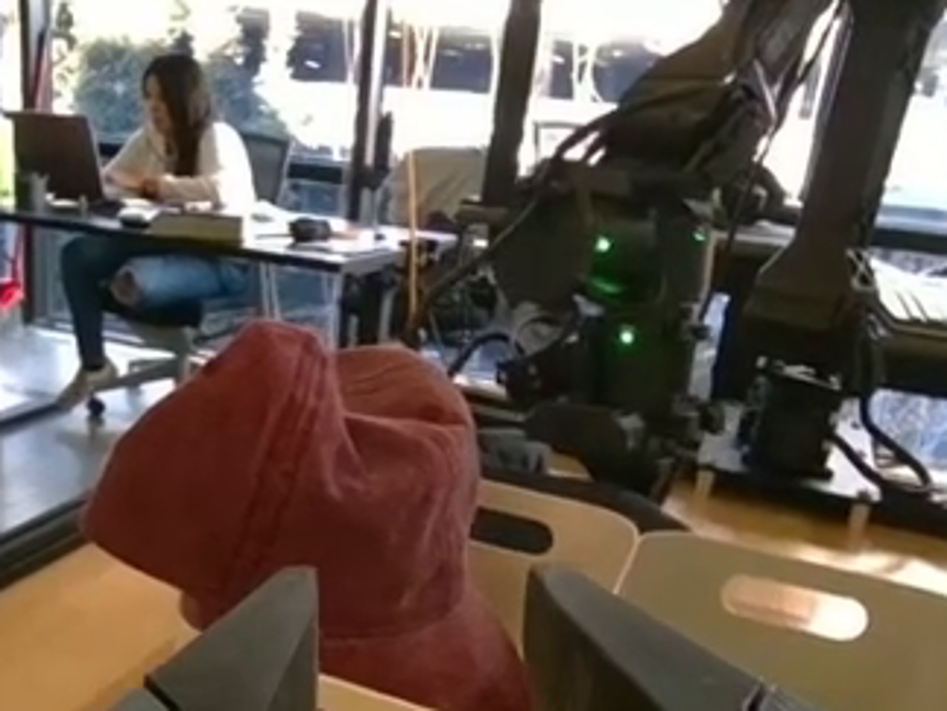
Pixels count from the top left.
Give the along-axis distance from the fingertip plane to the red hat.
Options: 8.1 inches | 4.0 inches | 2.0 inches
8.1 inches
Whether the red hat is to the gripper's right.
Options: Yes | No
No
